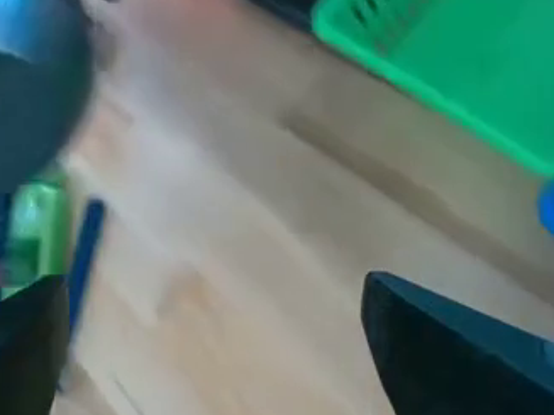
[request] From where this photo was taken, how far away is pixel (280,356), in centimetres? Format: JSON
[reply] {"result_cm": 26.4}
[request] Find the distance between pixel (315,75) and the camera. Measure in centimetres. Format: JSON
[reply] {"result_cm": 29.0}
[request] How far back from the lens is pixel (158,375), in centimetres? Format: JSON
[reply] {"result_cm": 28.5}
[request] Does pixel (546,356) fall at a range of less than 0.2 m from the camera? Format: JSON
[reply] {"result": true}
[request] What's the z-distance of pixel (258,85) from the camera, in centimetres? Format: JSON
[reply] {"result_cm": 30.1}
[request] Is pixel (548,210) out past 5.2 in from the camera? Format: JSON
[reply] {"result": true}
